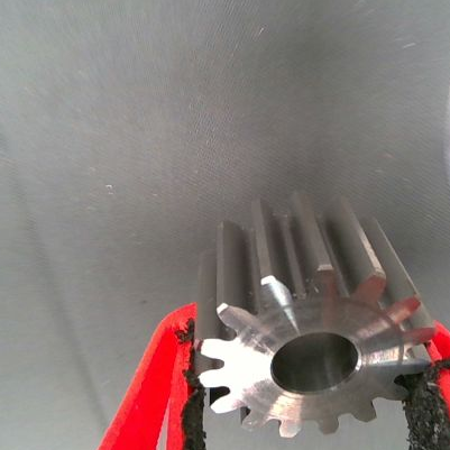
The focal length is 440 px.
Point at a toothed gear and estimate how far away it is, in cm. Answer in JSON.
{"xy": [312, 321], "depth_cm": 7.0}
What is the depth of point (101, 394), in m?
0.175
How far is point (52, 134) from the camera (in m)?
0.132
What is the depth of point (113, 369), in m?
0.170
